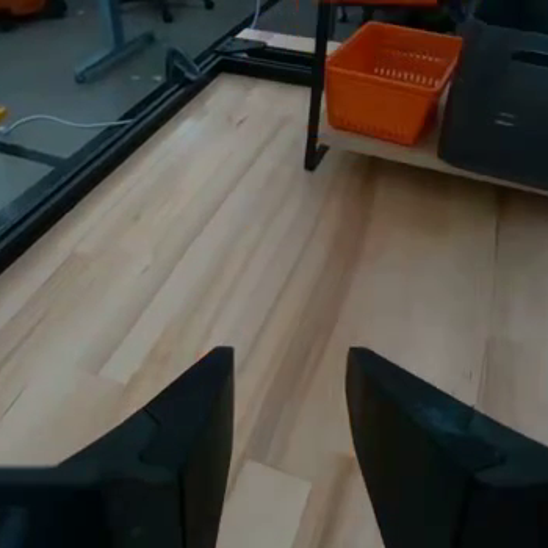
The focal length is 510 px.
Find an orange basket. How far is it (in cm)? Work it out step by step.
Pixel: (382, 110)
Opposite edges: (328, 66), (440, 93)
Apparent size = √((440 − 328)² + (93 − 66)²) = 115 px
True size ≈ 10.6 cm
Distance from the camera = focal length × true size ÷ apparent size = 510 × 10.6 ÷ 115 = 47.0 cm
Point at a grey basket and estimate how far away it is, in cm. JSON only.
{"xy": [542, 86], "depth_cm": 39.9}
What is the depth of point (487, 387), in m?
0.355
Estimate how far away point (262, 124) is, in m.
0.625
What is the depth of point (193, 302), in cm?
40.7
